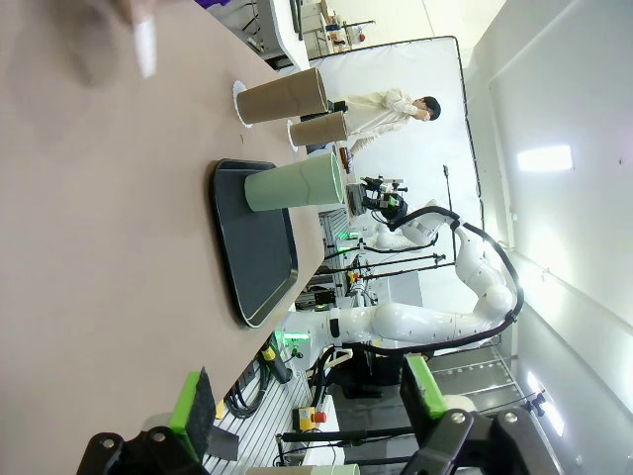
(1) the cups seen at (298, 187) vs the point at (13, 207), which is further away
Solution: The cups seen at (298, 187)
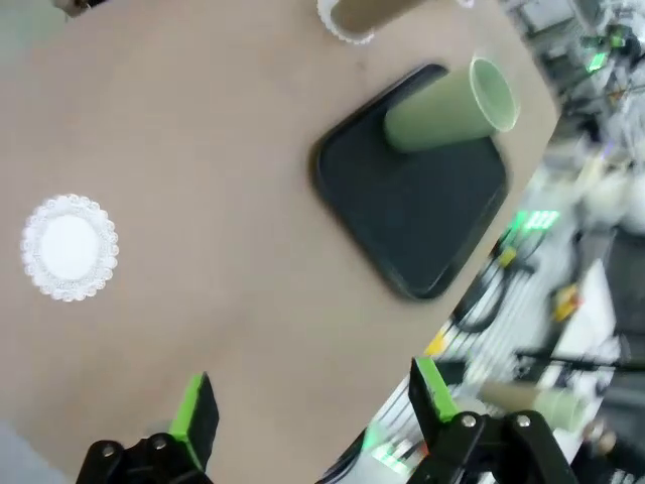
(2) the green cup seen at (447, 105) vs the point at (532, 211), which is further away
Solution: The point at (532, 211)
